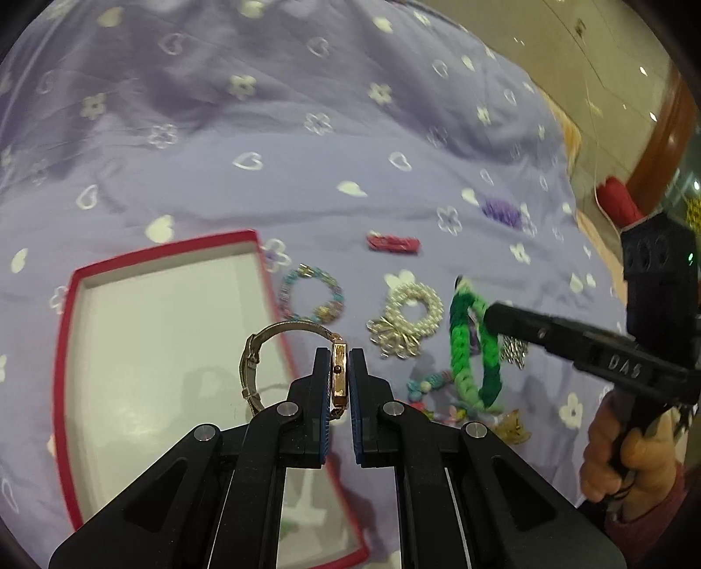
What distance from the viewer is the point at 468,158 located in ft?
1.60

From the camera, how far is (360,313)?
9.74 inches

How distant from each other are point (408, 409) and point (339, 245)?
22.7 centimetres

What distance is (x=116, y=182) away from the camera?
0.25 m

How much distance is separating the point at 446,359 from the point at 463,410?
0.05 m

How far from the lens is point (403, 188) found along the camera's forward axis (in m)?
0.37

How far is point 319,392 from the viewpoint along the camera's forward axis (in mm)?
92

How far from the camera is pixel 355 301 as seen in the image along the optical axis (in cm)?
25.5

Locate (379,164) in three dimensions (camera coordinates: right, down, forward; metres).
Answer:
(0.065, -0.194, 0.391)

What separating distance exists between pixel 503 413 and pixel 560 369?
0.12 metres

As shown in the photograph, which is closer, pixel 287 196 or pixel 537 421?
pixel 537 421

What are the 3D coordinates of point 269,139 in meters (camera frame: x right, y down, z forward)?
(-0.102, -0.218, 0.346)

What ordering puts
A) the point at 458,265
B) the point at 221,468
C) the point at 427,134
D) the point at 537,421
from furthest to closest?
the point at 427,134
the point at 458,265
the point at 537,421
the point at 221,468

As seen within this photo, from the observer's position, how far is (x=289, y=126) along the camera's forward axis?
364 mm

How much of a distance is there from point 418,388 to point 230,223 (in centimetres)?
25.5

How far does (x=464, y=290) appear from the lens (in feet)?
0.56

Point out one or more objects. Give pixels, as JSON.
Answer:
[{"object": "pastel beaded bracelet", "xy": [311, 298]}, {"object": "white pearl-bead bracelet", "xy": [414, 303]}, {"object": "fine metal mesh band", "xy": [280, 345]}]

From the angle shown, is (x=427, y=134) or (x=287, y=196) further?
(x=427, y=134)
